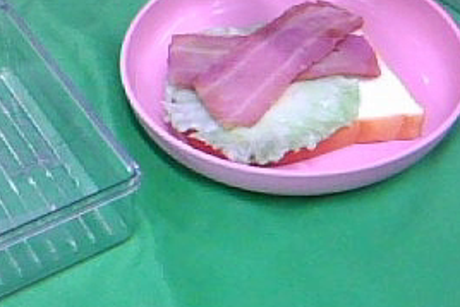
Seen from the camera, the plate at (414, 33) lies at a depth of 543 millimetres.
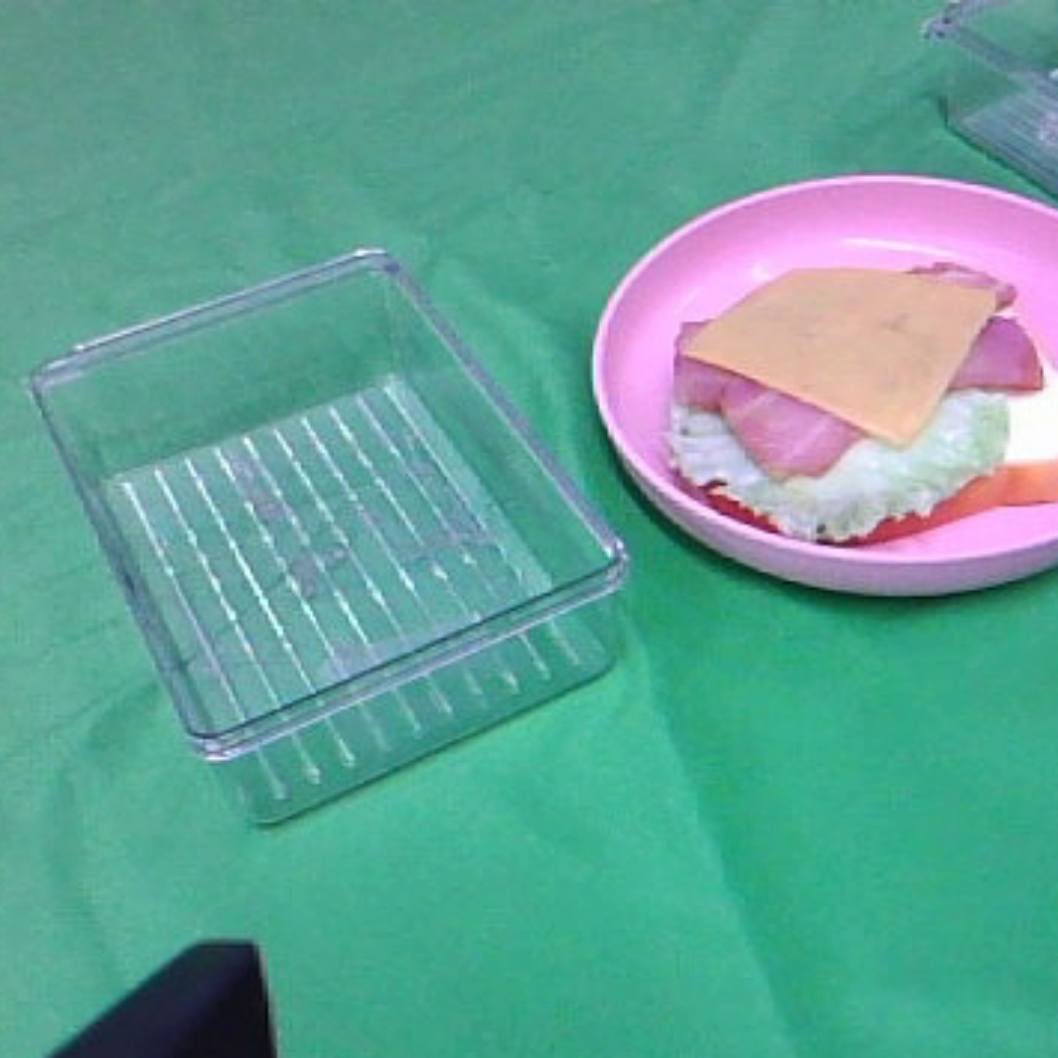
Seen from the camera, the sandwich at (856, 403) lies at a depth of 476 millimetres.
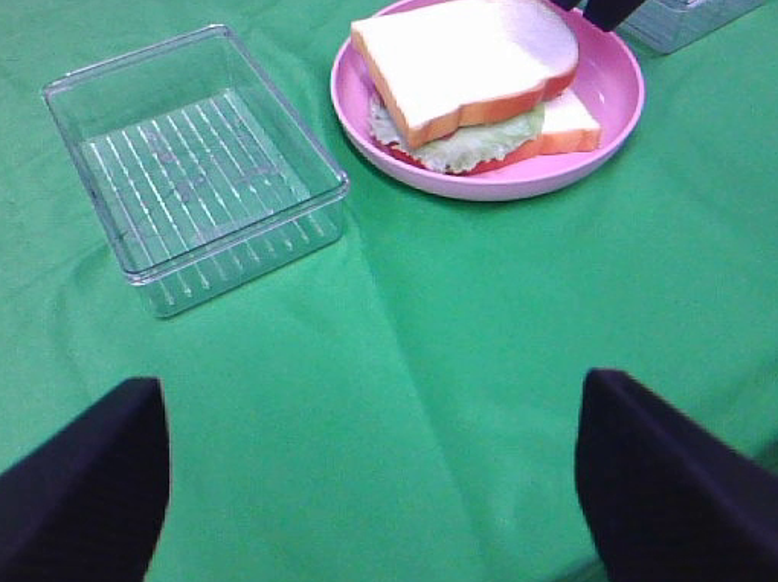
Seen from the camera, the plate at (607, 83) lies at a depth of 527 millimetres.
